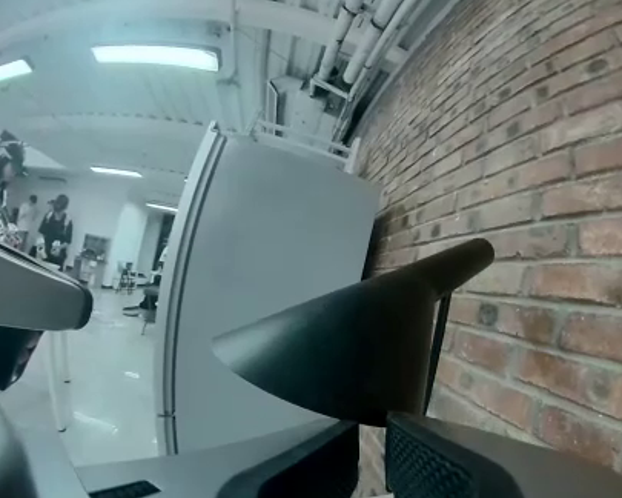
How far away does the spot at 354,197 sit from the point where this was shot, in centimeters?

71.0 centimeters

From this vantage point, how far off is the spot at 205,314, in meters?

0.614 meters

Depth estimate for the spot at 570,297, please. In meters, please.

0.158 meters

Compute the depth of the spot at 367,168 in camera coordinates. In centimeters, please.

124.7 centimeters

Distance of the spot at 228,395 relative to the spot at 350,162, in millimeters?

1205 millimeters

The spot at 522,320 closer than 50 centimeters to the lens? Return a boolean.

True

